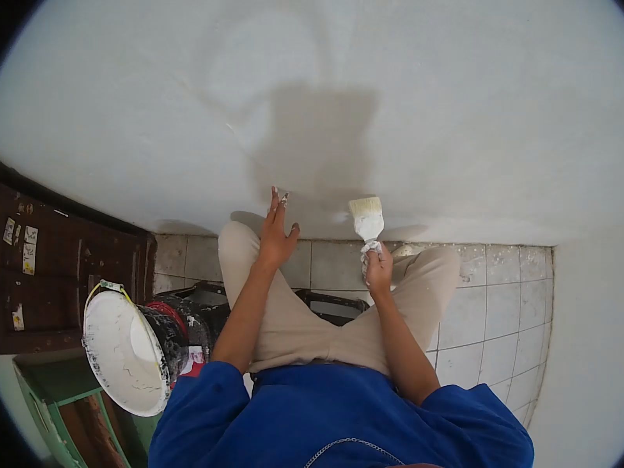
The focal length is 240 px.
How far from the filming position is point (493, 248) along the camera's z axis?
1054 mm

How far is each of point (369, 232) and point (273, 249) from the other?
0.664 feet

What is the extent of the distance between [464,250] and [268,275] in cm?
104.1

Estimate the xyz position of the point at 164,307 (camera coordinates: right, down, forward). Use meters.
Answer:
(-0.420, 0.204, 0.560)

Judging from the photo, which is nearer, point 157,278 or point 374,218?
point 374,218

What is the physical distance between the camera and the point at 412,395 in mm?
331

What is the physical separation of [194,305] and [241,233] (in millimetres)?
304

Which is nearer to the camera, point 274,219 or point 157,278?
point 274,219

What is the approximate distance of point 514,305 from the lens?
976mm

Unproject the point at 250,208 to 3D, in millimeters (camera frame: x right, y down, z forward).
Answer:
(-174, -72, 659)

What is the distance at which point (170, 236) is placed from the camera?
1071 millimetres

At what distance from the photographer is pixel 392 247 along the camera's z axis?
3.509 feet

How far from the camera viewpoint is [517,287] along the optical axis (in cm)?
100.2

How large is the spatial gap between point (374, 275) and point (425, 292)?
0.527 ft

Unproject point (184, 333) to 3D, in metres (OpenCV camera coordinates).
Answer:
(-0.345, 0.264, 0.537)

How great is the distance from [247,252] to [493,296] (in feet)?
4.100

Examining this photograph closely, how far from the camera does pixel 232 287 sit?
509 millimetres

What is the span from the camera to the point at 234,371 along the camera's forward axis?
334 mm

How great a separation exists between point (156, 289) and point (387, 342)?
1134 mm

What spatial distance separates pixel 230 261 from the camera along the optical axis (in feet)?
1.709
